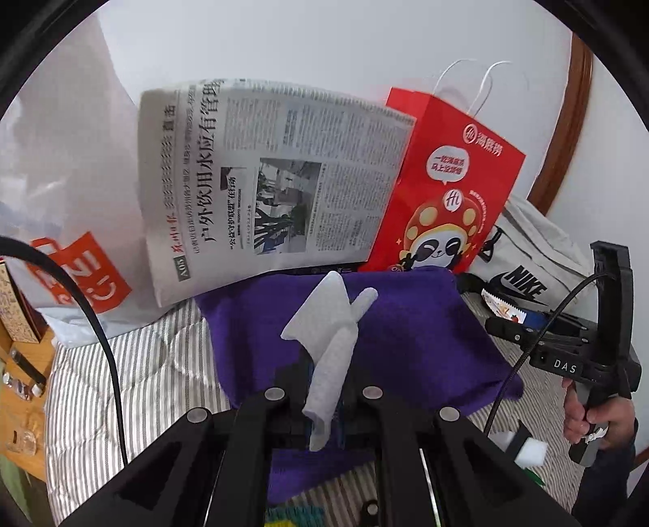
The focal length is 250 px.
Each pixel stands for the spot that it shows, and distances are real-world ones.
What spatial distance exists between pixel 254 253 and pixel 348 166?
134mm

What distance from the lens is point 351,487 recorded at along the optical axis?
164mm

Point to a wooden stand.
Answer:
(34,417)

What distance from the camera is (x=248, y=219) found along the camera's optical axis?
23.6cm

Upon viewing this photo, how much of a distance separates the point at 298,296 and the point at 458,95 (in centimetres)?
40.2

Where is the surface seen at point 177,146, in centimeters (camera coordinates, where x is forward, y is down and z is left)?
(16.5, -11.6, 12.3)

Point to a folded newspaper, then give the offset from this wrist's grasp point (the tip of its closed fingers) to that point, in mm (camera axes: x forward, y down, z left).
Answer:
[264, 182], offset (89, -129, 54)

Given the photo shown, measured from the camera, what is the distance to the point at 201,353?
0.23 m

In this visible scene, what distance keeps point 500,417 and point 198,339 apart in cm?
38.9

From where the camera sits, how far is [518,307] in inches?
8.37

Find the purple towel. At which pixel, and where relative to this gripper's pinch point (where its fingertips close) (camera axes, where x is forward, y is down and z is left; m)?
[405, 332], offset (0.172, 0.032, -0.109)

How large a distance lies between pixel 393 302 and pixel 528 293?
29.0 centimetres

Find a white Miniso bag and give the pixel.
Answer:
(61, 194)

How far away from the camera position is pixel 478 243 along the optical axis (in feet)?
1.21

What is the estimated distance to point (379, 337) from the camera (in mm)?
290

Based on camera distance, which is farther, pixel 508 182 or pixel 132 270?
pixel 508 182

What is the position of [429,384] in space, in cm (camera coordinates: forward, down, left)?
(25.3, 12.1, -12.6)

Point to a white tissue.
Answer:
(329, 337)

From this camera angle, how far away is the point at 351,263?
13.10 inches

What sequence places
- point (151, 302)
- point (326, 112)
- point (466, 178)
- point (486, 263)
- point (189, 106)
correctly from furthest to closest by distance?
point (486, 263)
point (466, 178)
point (151, 302)
point (326, 112)
point (189, 106)

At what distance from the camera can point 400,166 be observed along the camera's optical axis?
24.8cm

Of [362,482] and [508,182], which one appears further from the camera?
[508,182]
